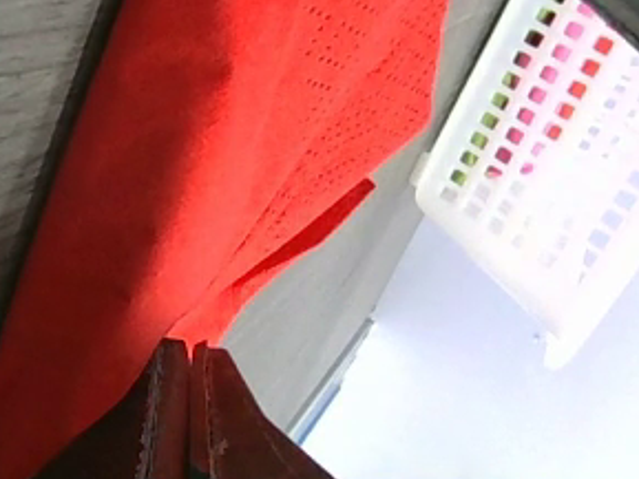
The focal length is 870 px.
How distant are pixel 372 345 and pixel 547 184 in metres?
0.417

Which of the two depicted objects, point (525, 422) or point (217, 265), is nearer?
point (217, 265)

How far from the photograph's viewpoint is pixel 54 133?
0.298 ft

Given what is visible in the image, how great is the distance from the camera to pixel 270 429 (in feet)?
0.320

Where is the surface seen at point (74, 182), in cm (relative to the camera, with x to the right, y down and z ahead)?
(-2.7, -0.6, 9.4)

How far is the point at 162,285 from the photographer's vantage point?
0.103 m

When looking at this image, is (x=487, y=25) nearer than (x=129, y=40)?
No

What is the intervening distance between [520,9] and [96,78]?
34.2 cm

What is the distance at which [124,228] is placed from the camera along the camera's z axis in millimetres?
96

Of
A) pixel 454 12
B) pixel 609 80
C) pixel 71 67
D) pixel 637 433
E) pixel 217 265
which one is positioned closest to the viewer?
pixel 71 67

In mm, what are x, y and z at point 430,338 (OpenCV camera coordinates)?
(96, 88, 787)

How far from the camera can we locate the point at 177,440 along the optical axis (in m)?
0.094

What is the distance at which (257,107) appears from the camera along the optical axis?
9.9 centimetres

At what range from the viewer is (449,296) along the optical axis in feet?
2.521

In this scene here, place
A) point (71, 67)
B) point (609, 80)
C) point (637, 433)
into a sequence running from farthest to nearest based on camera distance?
point (637, 433)
point (609, 80)
point (71, 67)

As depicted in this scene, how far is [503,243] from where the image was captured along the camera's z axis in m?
0.427

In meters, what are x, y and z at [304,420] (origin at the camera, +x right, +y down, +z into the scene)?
(-0.013, 0.138, 0.663)

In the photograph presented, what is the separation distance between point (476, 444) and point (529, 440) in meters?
0.047

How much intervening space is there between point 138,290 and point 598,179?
337 millimetres

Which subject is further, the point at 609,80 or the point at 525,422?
the point at 525,422

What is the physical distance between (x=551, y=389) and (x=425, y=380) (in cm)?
10.7

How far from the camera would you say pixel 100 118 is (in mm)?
91

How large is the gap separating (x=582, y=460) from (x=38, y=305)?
2.440 ft
